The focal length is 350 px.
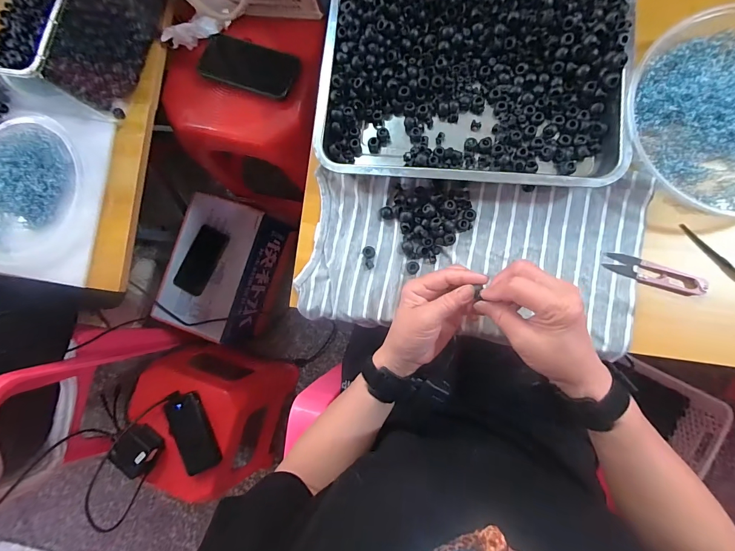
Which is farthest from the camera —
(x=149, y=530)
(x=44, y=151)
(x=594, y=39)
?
(x=149, y=530)

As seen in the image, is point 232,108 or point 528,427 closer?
point 528,427

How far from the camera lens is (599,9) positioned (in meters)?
0.380

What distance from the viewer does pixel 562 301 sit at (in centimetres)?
28.9

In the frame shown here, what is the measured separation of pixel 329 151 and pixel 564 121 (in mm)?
277

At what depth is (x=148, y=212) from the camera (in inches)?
39.68

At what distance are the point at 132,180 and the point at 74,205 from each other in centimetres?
9.0

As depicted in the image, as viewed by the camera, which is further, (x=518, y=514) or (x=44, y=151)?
(x=44, y=151)

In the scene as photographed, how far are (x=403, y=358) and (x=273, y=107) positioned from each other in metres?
0.455

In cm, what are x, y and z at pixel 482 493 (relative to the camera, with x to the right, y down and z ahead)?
(14.3, 26.9, 43.2)

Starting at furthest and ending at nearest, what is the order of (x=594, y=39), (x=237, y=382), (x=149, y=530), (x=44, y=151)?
1. (x=149, y=530)
2. (x=237, y=382)
3. (x=44, y=151)
4. (x=594, y=39)

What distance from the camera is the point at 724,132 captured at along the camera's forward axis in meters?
0.379

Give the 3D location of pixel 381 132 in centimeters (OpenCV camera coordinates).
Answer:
(1.8, -17.7, 43.3)

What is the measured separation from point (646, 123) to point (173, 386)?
92.8 cm

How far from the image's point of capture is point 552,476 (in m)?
0.412

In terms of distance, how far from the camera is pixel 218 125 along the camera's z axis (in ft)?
1.989

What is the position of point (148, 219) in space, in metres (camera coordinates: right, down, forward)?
(-0.640, -0.164, 1.021)

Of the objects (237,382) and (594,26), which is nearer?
(594,26)

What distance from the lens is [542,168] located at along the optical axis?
16.37 inches

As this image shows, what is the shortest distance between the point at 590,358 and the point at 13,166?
80.2cm

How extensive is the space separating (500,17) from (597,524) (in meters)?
0.571

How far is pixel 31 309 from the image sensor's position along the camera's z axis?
0.673m

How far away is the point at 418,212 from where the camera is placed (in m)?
0.418
